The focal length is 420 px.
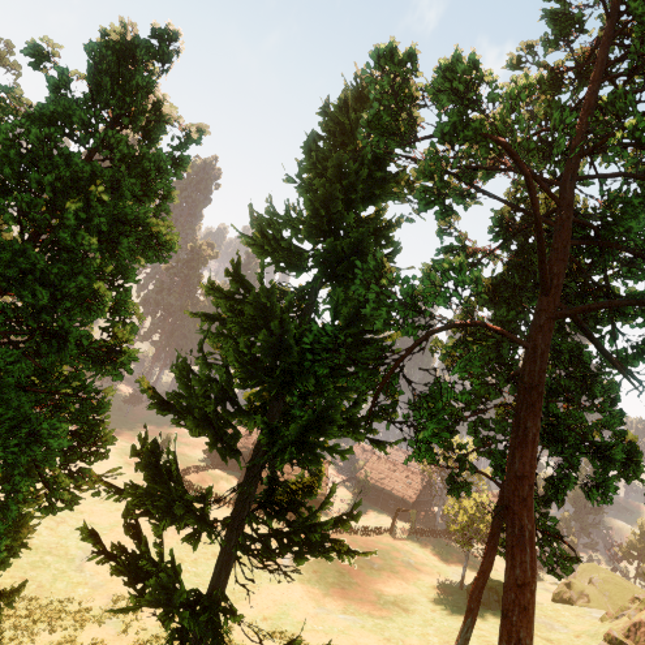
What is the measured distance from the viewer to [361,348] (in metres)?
16.9

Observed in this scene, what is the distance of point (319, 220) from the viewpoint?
17400 mm

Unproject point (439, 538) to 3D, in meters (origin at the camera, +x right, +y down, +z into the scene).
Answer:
(18.99, 33.92, 68.11)

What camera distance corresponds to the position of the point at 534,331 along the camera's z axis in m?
12.6

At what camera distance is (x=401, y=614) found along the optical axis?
4001 cm

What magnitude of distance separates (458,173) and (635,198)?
6.36m

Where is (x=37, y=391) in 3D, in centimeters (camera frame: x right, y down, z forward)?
(-779, 181, 1239)

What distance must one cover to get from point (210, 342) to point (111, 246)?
27.8 ft

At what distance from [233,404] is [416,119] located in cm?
1319

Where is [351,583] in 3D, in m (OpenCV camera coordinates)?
(3.23, 26.48, 45.25)

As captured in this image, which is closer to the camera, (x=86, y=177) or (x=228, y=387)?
(x=86, y=177)

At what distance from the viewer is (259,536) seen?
673 inches

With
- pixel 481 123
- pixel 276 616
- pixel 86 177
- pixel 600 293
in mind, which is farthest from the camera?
pixel 276 616

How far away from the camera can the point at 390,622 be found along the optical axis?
125 feet

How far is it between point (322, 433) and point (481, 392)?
32.5 ft

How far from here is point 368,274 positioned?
1431 cm

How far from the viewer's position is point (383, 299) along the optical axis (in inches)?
537

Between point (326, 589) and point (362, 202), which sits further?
point (326, 589)

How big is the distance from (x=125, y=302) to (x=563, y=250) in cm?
1372

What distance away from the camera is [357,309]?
15925mm

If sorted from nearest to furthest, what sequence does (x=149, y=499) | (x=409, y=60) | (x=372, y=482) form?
(x=409, y=60)
(x=149, y=499)
(x=372, y=482)

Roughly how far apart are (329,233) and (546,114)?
435 inches

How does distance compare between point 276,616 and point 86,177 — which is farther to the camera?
point 276,616
